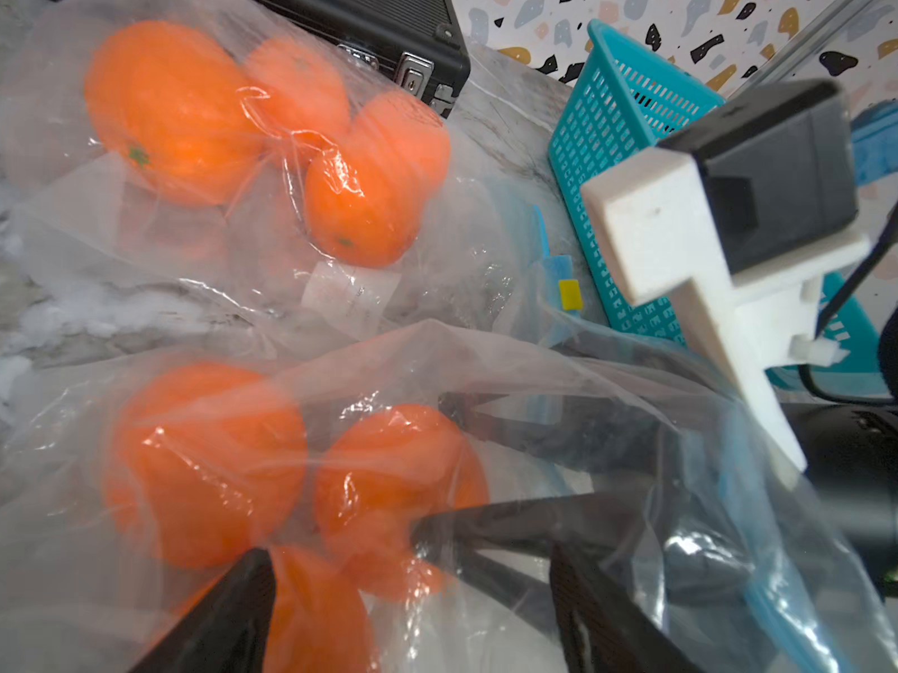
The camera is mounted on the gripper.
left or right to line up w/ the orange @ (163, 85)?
left
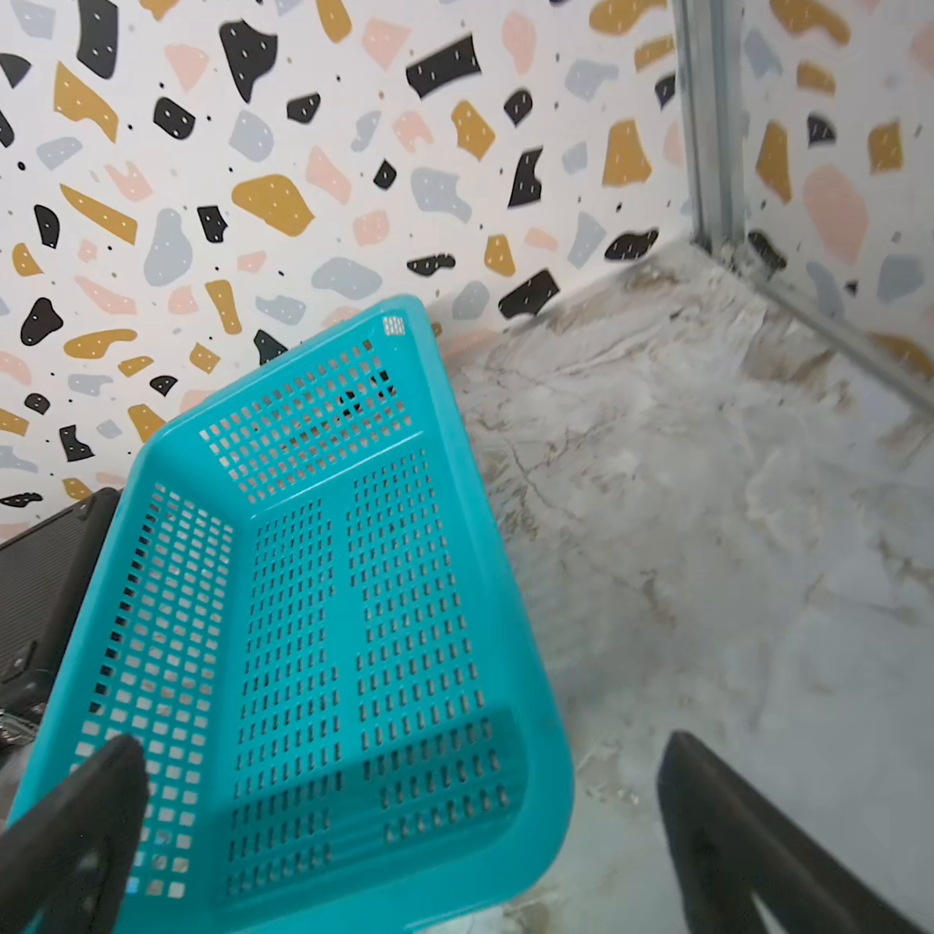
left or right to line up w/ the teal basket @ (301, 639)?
left
